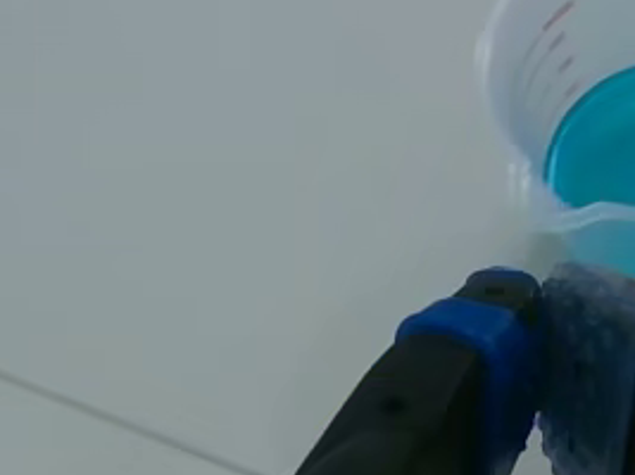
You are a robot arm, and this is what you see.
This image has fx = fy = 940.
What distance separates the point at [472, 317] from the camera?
Approx. 108 mm.
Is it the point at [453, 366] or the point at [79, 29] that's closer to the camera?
The point at [453, 366].
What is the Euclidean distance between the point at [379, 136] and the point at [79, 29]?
Approx. 155 mm.
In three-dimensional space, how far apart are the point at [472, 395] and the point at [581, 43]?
Approx. 194 mm.
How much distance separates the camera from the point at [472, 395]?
Approx. 100 mm.
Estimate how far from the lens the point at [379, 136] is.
Approx. 342 mm.
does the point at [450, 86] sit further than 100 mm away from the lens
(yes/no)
Yes.
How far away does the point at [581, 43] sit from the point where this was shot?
Approx. 268 mm.
